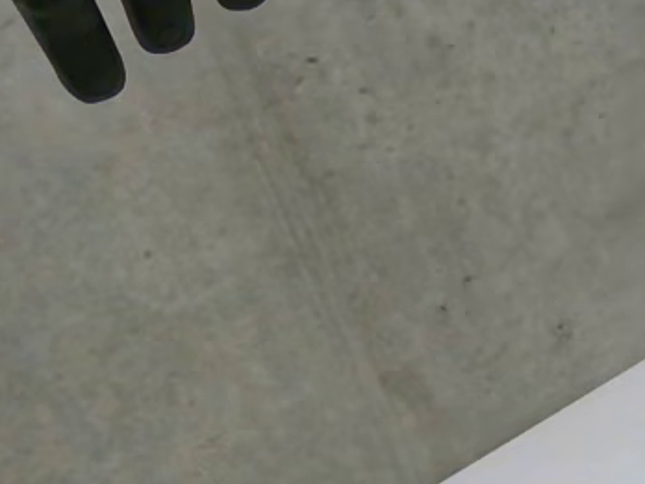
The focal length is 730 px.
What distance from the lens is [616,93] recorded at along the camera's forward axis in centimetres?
78.5

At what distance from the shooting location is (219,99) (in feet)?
2.223

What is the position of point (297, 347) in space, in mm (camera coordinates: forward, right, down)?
(682, -23, 99)

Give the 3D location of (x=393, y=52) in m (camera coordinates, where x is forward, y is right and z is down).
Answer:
(0.723, 0.071, -0.187)

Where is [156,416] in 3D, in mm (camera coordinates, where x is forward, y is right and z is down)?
(648, -145, 153)

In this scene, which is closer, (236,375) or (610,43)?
(236,375)

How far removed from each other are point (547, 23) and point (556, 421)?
420 mm

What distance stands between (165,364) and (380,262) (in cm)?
22.1

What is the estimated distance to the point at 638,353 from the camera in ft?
2.539

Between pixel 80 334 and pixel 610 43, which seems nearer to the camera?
pixel 80 334

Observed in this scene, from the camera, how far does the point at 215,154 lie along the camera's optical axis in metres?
0.674

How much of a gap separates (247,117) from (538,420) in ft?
1.388

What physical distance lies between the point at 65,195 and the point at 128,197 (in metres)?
0.051

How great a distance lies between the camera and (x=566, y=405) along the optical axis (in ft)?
2.453

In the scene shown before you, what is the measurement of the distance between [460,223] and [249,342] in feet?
0.791

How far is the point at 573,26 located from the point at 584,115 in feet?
0.321

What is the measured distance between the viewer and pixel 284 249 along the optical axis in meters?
0.685

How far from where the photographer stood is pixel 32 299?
0.629m

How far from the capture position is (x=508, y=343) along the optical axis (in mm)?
736

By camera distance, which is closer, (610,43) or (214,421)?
(214,421)

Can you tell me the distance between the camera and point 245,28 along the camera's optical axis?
687 mm
